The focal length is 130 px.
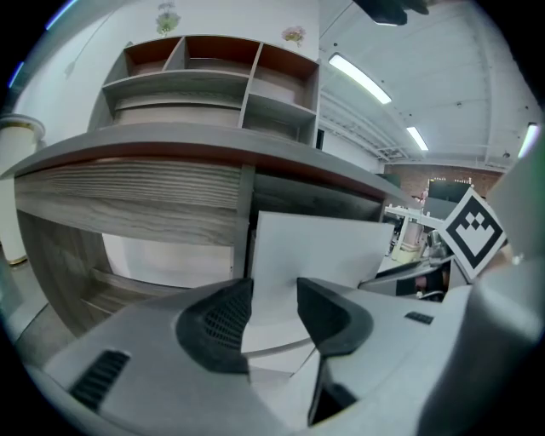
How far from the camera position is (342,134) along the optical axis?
8.162ft

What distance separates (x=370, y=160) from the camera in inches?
120.02

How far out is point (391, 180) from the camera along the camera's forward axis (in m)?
1.377

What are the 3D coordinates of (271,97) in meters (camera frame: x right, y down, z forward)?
(-0.006, -0.289, 0.243)

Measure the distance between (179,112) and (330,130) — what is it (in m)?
3.317

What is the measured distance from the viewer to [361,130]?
89.36 inches

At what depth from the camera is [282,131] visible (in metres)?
0.378

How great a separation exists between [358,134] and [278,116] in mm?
3441

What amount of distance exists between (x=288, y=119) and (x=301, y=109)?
6.5 centimetres

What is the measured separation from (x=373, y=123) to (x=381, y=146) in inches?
42.52

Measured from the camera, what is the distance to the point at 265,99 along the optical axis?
0.245 metres

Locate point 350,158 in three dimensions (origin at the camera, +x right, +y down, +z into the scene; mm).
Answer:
(1989, -1530, 2896)

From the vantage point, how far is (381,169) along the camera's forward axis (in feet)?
10.543

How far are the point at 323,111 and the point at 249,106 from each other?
9.053 ft

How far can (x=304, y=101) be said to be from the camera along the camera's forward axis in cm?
36.7

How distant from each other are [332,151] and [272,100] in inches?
125.04

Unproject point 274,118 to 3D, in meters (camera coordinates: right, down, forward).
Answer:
(0.002, -0.297, 0.331)

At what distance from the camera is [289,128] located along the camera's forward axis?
0.375 m
